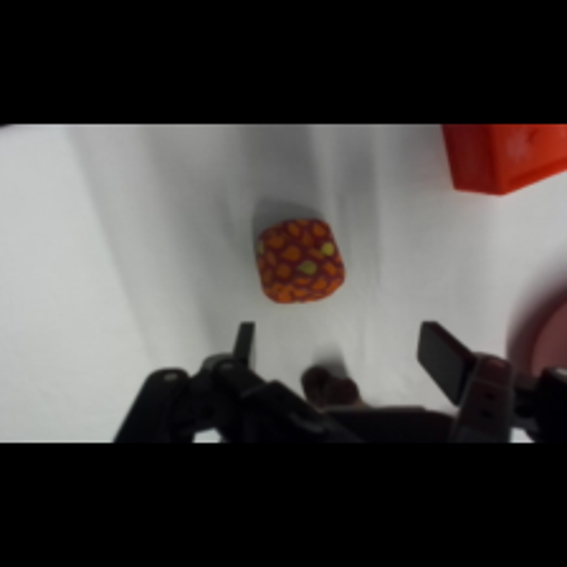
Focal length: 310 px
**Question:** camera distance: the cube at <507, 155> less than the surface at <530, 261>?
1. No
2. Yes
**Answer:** 2

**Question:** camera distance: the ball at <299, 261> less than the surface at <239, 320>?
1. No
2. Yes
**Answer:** 2

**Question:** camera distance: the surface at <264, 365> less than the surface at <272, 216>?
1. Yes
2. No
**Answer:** 2

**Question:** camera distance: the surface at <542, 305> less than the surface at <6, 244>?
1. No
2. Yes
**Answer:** 1

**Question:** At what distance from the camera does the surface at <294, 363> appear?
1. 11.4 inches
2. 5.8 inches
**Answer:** 1

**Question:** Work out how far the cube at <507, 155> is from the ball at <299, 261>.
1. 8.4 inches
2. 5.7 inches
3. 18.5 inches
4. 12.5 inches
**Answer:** 2

